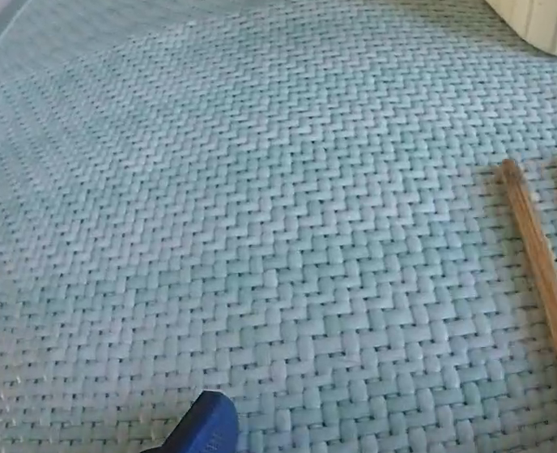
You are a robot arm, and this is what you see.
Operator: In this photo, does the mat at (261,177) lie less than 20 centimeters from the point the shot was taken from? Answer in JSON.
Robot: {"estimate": true}
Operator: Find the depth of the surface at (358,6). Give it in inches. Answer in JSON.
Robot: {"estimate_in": 9.3}
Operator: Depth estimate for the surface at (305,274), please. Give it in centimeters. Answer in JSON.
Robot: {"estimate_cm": 14.4}
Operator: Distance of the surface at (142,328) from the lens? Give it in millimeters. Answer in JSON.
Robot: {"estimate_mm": 144}
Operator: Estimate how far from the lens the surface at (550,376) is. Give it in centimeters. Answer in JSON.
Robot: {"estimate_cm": 10.9}
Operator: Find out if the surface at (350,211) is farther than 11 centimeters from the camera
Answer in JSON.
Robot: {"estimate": true}
